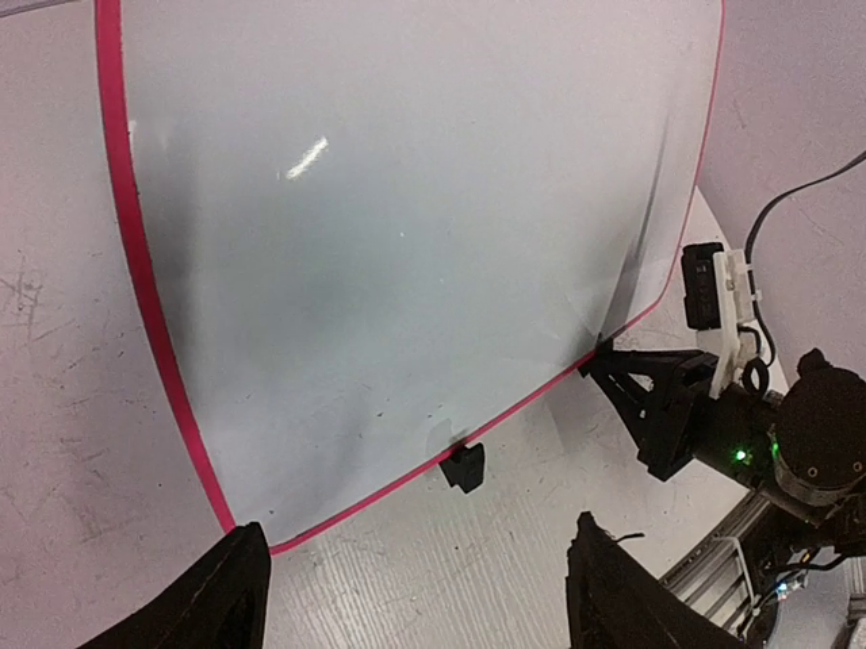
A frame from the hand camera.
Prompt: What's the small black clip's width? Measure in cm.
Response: 2.3

